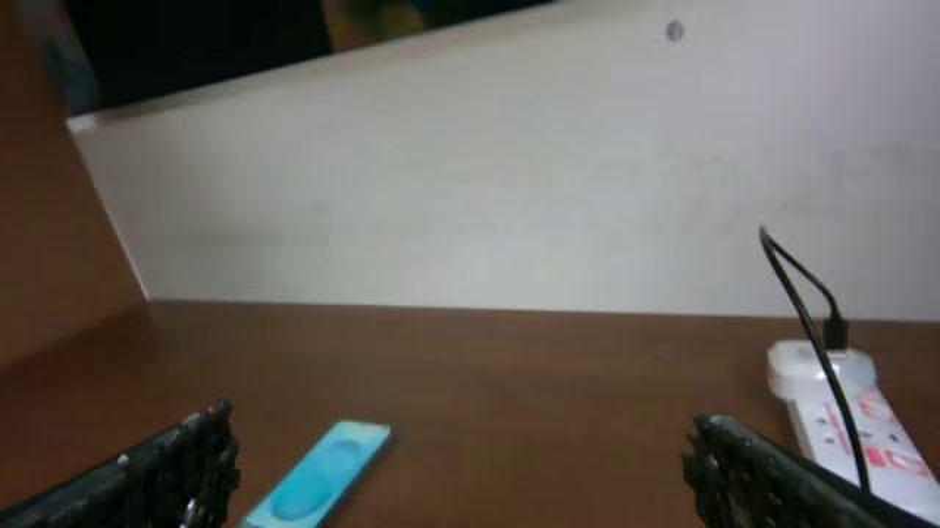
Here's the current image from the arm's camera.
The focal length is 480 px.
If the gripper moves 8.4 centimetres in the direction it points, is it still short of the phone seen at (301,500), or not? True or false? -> True
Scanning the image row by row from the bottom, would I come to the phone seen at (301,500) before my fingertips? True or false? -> True.
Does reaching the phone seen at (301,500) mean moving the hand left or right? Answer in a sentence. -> To line up with the phone seen at (301,500), the gripper must shift left.
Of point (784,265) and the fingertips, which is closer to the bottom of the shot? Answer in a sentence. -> The fingertips are nearer the bottom of the shot than point (784,265).
